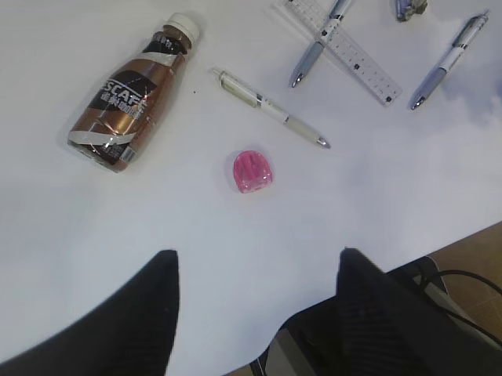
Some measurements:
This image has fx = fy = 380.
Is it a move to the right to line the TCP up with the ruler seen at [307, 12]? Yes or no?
yes
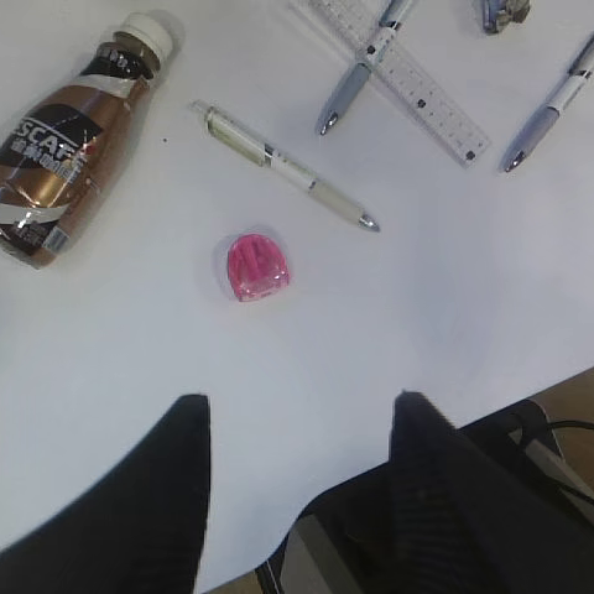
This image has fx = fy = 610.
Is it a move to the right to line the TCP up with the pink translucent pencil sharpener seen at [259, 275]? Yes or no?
no
